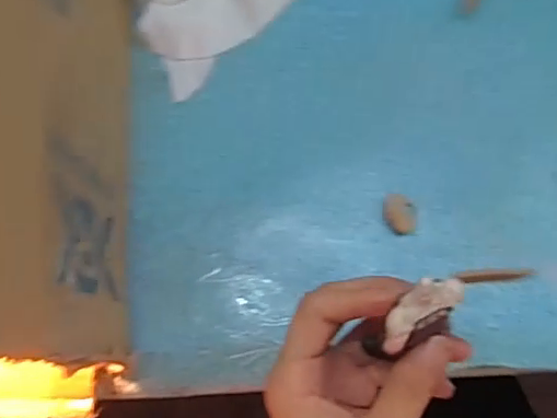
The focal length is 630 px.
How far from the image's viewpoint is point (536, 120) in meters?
0.373

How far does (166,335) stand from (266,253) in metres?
0.078

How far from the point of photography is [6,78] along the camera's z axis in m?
0.253

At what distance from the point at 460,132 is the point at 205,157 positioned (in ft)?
0.503

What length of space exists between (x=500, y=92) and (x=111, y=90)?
0.229 metres

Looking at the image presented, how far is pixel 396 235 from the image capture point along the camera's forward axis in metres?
0.366

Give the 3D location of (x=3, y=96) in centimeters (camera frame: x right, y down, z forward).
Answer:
(-10.7, -4.2, 25.2)

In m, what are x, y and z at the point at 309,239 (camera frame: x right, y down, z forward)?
(0.018, 0.019, 0.374)

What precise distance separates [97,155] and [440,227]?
196 millimetres

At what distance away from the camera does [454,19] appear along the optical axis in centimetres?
39.4

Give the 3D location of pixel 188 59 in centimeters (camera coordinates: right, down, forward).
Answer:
(-5.7, -9.3, 41.5)

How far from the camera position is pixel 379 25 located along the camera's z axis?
404 mm

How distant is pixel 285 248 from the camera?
1.226 feet

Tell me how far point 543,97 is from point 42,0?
27.3 cm

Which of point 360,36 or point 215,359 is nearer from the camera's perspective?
point 215,359

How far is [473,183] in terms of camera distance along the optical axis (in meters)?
0.367

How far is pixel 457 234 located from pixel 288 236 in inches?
3.86

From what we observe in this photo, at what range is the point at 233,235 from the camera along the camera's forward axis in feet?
1.244

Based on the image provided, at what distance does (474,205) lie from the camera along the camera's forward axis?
0.363 meters

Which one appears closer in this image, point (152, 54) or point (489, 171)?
point (489, 171)
